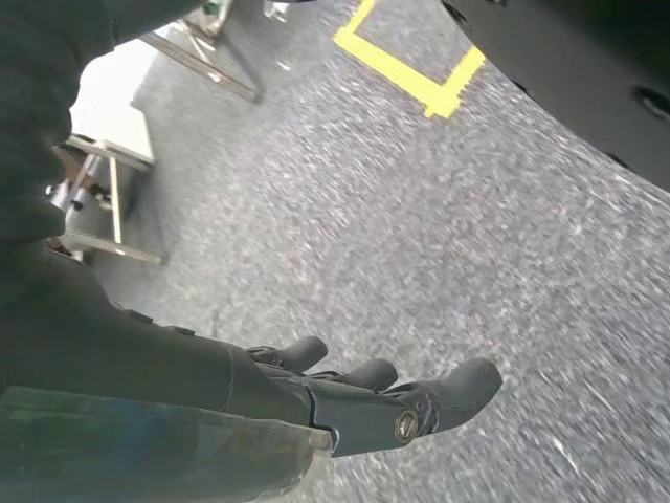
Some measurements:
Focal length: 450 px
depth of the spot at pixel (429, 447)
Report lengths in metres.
roughly 0.660 metres
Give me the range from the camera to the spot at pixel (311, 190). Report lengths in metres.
roughly 1.095 metres
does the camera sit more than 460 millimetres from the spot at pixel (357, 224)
yes
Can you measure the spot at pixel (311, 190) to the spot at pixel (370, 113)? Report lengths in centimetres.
roughly 22.6 centimetres
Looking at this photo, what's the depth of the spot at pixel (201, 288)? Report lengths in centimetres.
roughly 136.2 centimetres
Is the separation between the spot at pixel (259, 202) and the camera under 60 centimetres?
no
